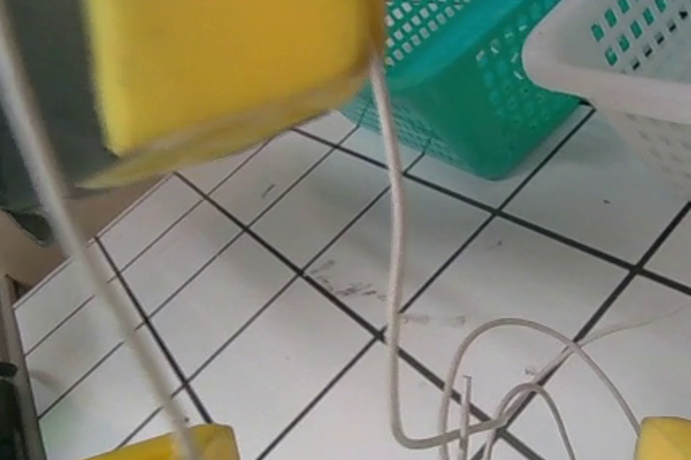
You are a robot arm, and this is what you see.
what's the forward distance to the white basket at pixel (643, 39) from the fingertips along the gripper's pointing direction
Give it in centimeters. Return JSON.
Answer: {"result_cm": 24.8}
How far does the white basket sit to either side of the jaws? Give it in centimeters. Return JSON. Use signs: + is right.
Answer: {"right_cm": 10.4}
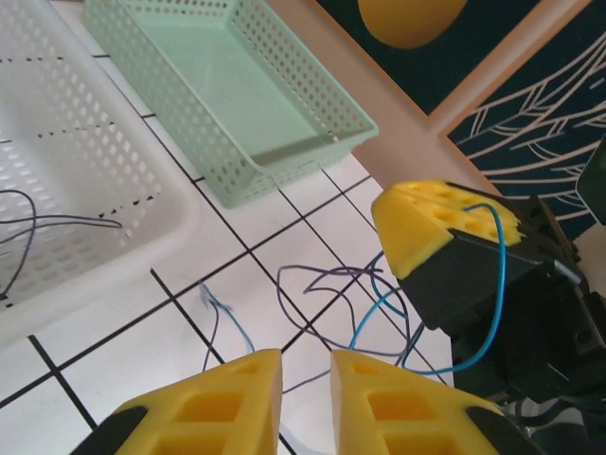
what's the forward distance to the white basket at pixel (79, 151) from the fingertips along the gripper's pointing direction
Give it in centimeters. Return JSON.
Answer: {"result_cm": 25.4}
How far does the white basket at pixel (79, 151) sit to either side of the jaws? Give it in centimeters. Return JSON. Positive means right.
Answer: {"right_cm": -19.8}
